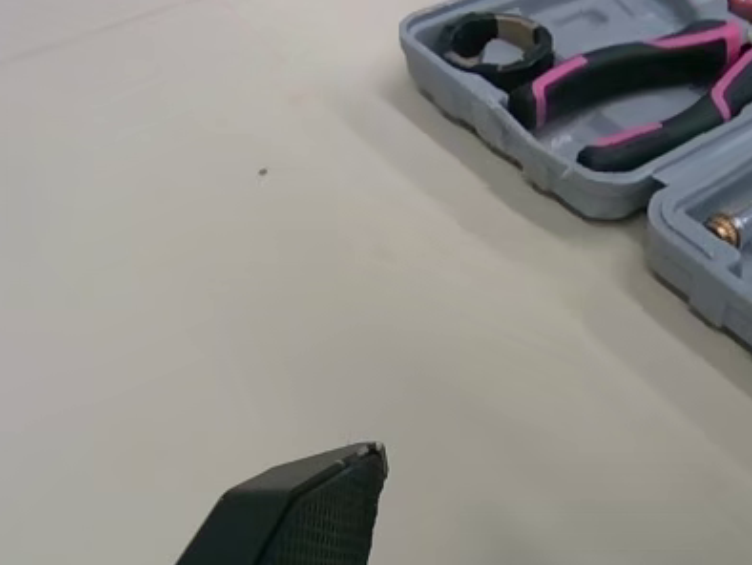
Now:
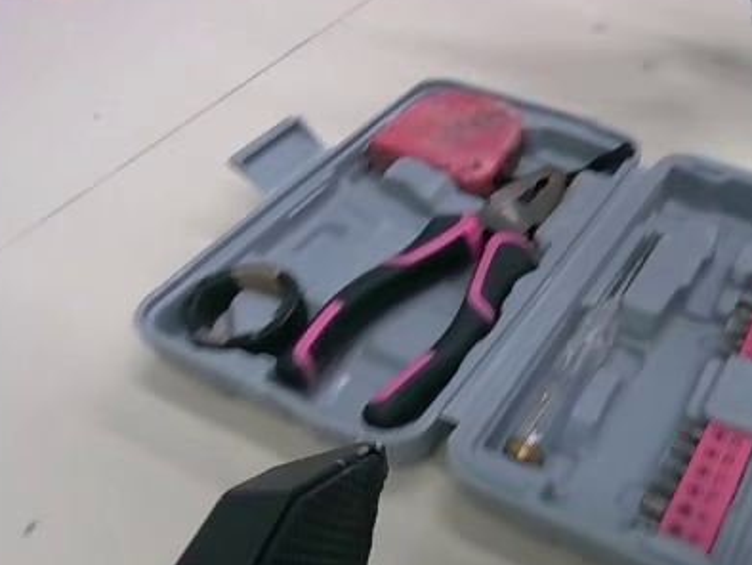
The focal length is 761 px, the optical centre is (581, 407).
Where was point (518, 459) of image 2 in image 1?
[716, 233]
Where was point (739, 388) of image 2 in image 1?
out of view
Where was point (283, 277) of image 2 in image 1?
[539, 31]
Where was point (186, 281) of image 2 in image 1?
[452, 11]
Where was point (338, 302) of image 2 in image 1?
[583, 59]
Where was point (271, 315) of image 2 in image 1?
[519, 56]
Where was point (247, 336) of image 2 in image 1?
[493, 66]
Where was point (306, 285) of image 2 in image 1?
[557, 46]
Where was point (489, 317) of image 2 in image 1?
[725, 114]
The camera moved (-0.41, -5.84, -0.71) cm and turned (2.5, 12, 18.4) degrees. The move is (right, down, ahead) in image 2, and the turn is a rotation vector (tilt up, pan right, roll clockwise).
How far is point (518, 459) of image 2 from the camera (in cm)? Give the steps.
Match in image 1: (716, 233)
Lens distortion: small
Without the rotation = (716, 233) rotated by (-2.5, -12, -18.4) degrees = (502, 261)
Disparity in y = 261 - 459 = -198 px
Pixels from centre = 261 - 407 = -146 px
Depth = (focal length * move down - pixels from centre * move ahead) / disparity = (761 * (-5.84) - (-146) * (-0.71)) / (-198) = (-4444.24 - 103.66) / (-198) = -4547.9 / (-198) = 23.0 cm
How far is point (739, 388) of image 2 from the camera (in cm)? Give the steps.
Match in image 1: out of view, so can't triangulate
Depth ≈ 24.9 cm
